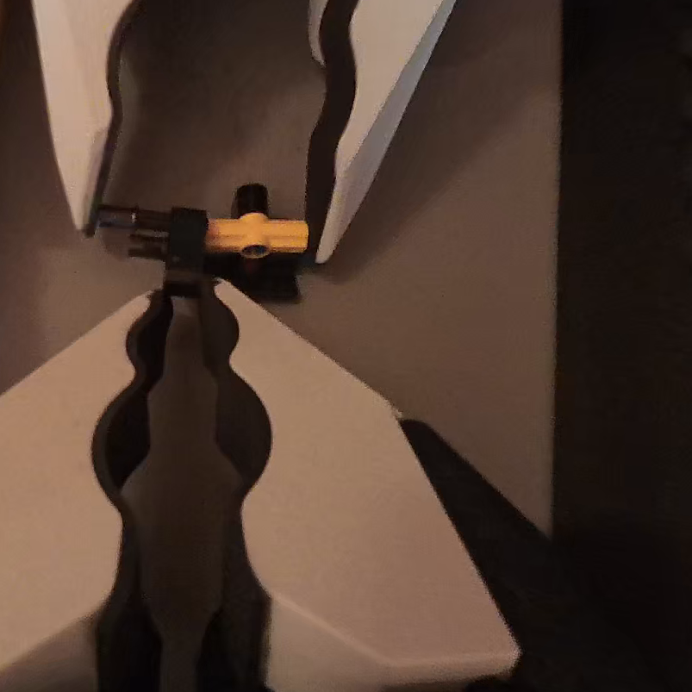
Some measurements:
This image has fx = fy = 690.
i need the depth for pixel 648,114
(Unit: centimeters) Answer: It's about 20.4 cm away.
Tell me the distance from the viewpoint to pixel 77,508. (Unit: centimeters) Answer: It's about 7.6 cm away.
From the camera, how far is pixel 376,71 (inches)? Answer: It's 5.7 in away.
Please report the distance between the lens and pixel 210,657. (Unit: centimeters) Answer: Around 13.7 cm.
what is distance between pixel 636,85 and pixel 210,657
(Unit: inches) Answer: I'd say 7.1 in.
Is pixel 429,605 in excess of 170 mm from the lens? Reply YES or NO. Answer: NO
